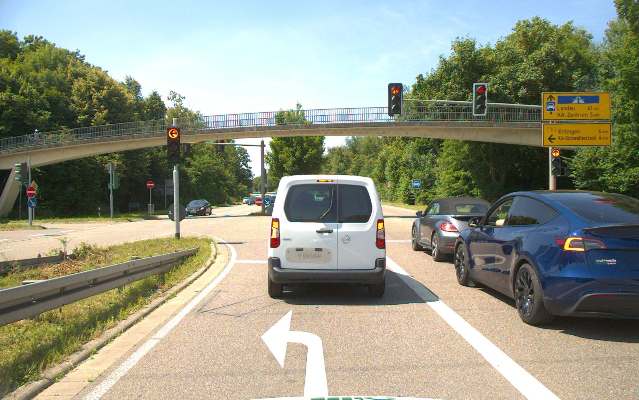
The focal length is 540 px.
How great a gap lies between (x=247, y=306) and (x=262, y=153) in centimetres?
3601

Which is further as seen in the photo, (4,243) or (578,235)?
(4,243)

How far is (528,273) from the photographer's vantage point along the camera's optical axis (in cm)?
650

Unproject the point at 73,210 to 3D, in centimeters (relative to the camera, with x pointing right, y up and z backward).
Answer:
(-2468, -127, -5276)

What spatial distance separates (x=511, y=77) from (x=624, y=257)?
34.5m

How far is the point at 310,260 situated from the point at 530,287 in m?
2.97

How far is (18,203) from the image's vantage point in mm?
55760

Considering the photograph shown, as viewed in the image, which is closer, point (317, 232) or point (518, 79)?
point (317, 232)

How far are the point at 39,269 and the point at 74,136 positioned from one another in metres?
48.1

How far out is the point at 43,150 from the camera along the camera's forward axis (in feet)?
147

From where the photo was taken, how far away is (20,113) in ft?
169

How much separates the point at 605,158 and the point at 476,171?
1275 centimetres

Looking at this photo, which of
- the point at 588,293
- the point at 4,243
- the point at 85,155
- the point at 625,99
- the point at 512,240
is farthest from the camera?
the point at 85,155

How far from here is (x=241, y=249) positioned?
1532cm

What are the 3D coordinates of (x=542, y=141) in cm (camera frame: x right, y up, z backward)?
(954, 232, -2353)

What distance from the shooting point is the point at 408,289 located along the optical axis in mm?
8975

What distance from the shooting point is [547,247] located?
6.28m

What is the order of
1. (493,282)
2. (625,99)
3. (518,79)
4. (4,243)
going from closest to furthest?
1. (493,282)
2. (4,243)
3. (625,99)
4. (518,79)

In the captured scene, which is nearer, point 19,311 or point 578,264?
point 19,311

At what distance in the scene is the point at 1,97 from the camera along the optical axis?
50.7 m

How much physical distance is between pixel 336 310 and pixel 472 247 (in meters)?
2.94

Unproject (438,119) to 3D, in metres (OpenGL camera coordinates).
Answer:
(8.71, 5.64, -41.10)

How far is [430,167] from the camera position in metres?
58.5
